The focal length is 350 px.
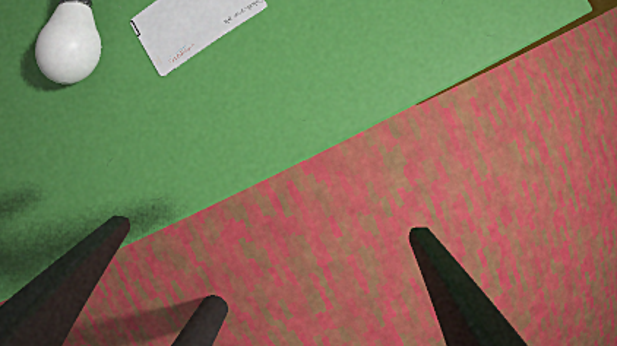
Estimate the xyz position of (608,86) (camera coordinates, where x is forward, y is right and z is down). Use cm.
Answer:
(105.8, 128.6, -32.6)

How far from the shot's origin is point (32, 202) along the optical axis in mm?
209

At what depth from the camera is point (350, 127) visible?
21.5cm

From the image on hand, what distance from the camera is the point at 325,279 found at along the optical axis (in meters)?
1.04

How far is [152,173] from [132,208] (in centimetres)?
2.9

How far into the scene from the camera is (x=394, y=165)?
1034 millimetres

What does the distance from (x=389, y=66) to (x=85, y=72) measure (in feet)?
0.66

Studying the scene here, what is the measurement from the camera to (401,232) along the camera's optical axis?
3.418 ft

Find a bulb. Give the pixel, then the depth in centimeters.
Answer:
[70, 32], 16.5 centimeters

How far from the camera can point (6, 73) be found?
0.20m

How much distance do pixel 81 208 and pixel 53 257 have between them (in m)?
0.05

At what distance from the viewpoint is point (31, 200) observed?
0.21 metres

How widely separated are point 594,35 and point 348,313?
4.875 feet

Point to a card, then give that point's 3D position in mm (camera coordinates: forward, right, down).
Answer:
(196, 13), at (208, -75, -107)

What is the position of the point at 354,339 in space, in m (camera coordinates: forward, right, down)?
(1.049, 0.155, 0.548)

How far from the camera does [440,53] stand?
0.708 ft
